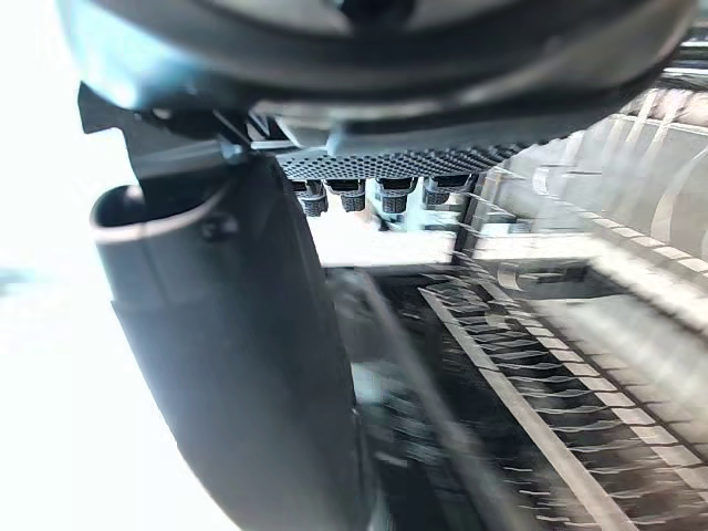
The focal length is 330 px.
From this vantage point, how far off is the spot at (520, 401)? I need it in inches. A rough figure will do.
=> 15
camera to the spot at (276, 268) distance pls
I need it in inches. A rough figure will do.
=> 2
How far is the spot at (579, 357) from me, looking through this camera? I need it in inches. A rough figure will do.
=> 17
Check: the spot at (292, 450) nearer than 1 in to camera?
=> no
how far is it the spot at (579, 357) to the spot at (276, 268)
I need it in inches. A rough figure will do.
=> 20
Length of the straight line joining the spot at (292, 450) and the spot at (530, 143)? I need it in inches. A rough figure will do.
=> 3
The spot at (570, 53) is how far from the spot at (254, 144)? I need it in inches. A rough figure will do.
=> 2
